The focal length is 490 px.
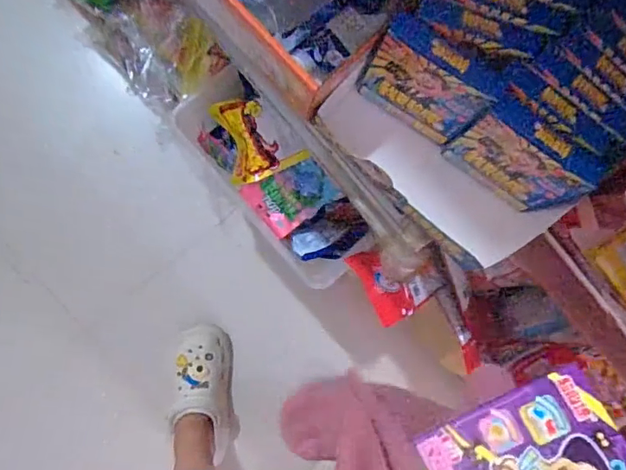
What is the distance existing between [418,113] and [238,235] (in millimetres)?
575

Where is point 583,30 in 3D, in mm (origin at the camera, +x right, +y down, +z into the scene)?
(183, -138, 332)

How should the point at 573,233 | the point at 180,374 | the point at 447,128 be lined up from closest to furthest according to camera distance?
the point at 447,128 < the point at 573,233 < the point at 180,374

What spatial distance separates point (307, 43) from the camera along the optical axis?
15.37 inches

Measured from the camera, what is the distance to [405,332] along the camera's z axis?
91.6cm

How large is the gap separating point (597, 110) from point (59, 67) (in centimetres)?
67.8

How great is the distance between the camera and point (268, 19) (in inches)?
15.07

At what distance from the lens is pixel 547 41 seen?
1.088ft

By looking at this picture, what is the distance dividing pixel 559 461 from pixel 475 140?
21.7 centimetres

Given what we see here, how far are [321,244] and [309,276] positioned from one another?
47 millimetres

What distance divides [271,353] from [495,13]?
764 mm

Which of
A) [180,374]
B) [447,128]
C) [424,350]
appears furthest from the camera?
[424,350]

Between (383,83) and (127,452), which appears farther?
(127,452)

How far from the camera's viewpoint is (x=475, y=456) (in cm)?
23.8

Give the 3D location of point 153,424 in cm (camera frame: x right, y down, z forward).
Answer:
(-32.9, 39.2, 101.3)

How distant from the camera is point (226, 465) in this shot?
0.848 metres

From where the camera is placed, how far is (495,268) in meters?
0.651

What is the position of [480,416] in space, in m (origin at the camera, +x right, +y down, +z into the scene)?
(0.083, 0.091, 0.245)

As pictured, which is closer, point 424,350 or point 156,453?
point 424,350

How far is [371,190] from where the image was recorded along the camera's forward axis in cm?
41.5

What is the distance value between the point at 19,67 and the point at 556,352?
0.790 metres

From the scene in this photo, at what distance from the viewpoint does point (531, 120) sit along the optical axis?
12.72 inches

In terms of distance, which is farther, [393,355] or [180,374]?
[393,355]
